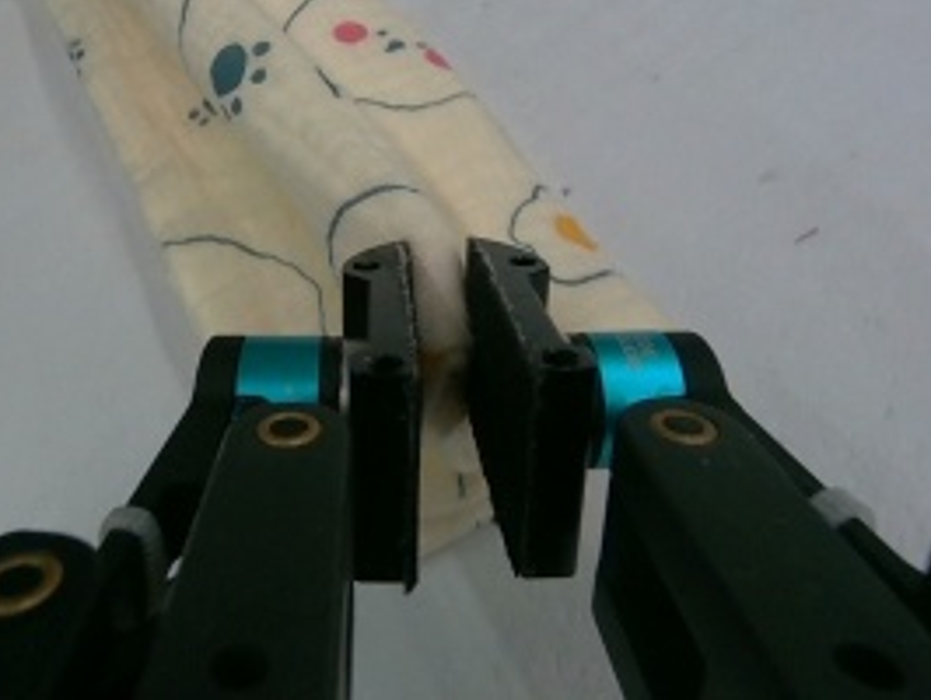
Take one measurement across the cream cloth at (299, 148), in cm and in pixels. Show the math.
Physical size ≈ 7.9 cm
Edges: (168, 257), (427, 42)
Apparent size = sqrt((427 - 168)^2 + (257 - 42)^2) = 337 px
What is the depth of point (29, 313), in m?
0.181
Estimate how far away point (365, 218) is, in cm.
12.7
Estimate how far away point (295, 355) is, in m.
0.083
